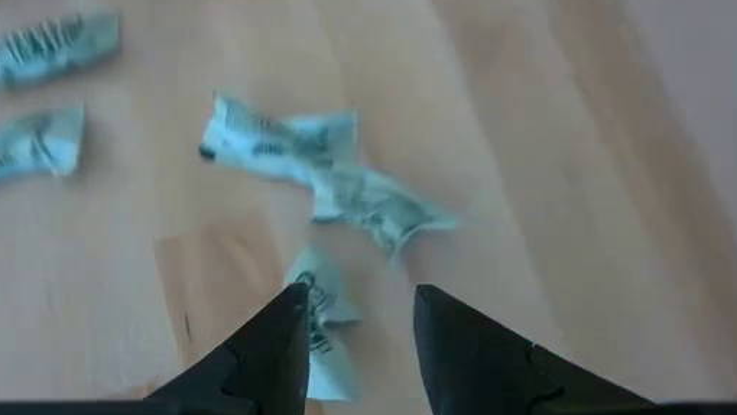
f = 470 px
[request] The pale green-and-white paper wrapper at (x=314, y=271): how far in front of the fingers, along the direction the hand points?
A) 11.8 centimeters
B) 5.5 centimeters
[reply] B
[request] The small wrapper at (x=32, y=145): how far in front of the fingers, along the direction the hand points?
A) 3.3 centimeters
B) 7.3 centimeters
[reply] B
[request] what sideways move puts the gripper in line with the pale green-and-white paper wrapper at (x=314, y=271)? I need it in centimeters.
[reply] 1.3 centimeters to the left
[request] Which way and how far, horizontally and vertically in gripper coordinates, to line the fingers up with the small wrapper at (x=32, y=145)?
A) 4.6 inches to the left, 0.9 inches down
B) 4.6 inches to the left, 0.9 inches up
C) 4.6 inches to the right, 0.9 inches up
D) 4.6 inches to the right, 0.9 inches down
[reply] B
